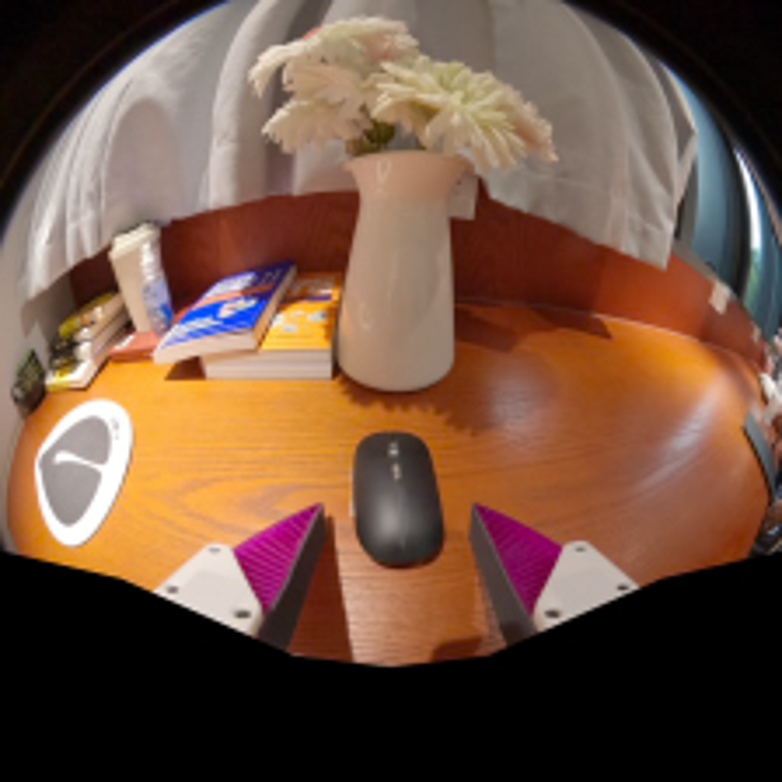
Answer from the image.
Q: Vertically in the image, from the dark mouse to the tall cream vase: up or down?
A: up
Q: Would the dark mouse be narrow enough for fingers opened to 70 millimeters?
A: yep
